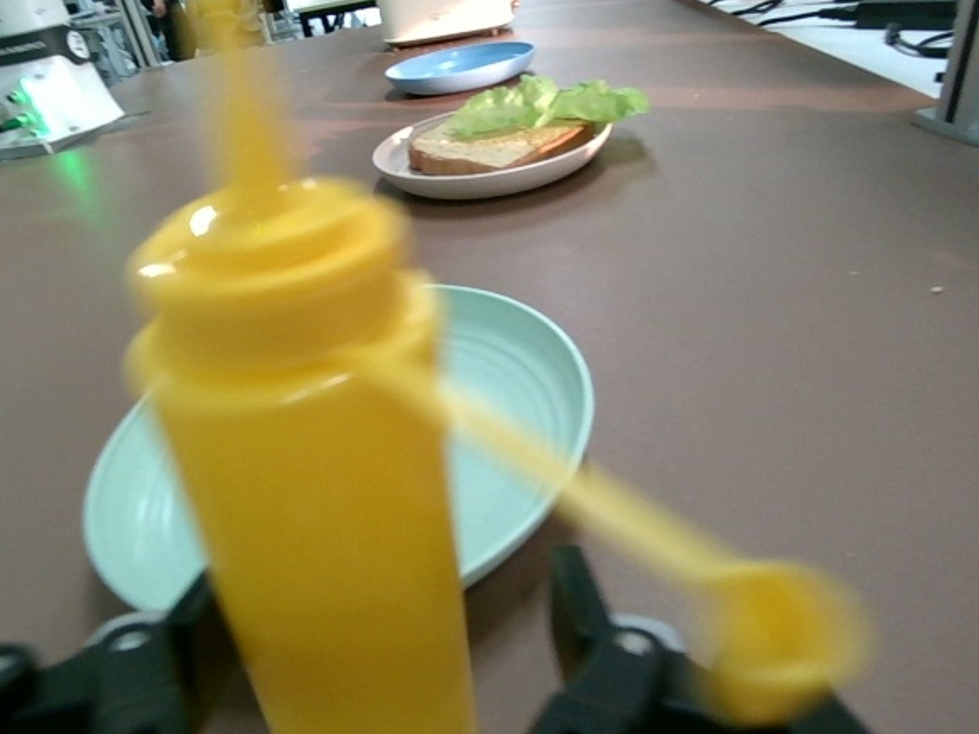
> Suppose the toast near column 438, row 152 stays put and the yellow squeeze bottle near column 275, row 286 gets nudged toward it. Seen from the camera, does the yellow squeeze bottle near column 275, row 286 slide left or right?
Right.
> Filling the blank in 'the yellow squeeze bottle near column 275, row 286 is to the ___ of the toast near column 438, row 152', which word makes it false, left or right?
Right.
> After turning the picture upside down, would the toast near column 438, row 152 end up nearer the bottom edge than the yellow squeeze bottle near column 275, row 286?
Yes.
